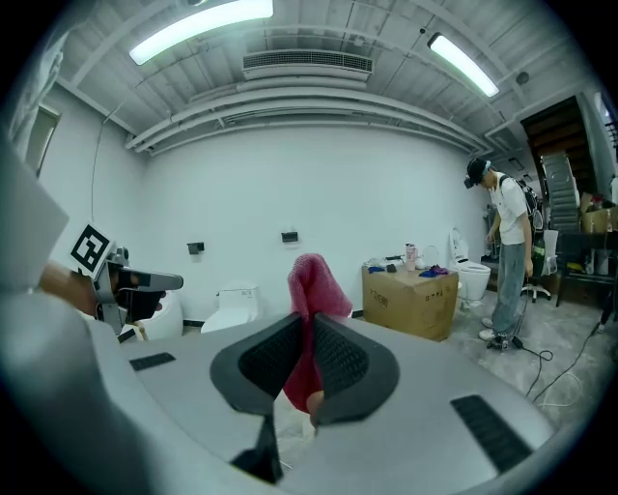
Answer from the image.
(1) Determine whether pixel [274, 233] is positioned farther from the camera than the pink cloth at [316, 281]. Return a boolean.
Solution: True
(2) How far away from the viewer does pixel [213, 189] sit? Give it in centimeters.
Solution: 137.5
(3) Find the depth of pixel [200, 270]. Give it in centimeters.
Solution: 139.3
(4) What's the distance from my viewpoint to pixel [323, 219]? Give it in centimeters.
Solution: 149.3
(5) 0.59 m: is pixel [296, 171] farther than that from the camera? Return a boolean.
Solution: True
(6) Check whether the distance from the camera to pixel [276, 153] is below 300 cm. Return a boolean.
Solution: True
